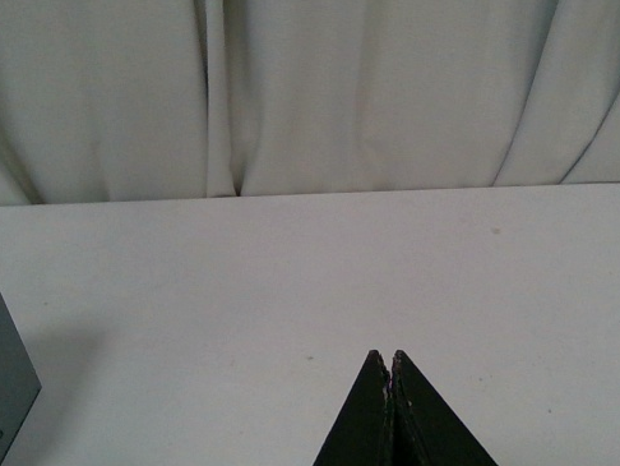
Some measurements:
<question>Estimate how far from the lens the open table at (434,268) is. (in cm) Digits only.</question>
<answer>44.4</answer>
<question>How far is the open table at (434,268) away from the spot at pixel (619,264)? (in cm) Digits only.</question>
<answer>16.8</answer>
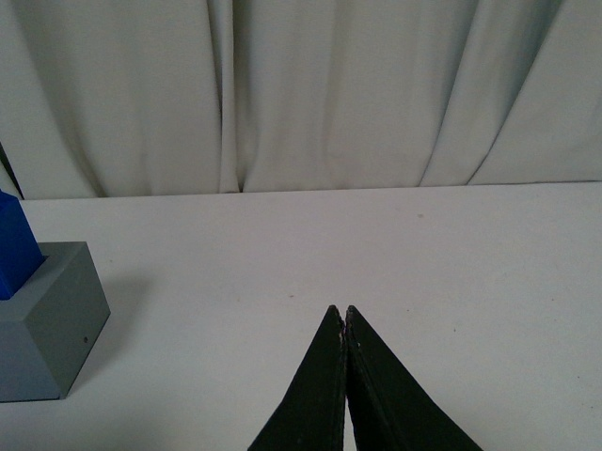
<question>Estimate how far from the lens the blue block at (14,245) is. (in cm) Digits only.</question>
<answer>25.7</answer>
<question>How far is the blue block at (14,245) away from the spot at pixel (279,55)? (in cm) Digits only.</question>
<answer>34.6</answer>
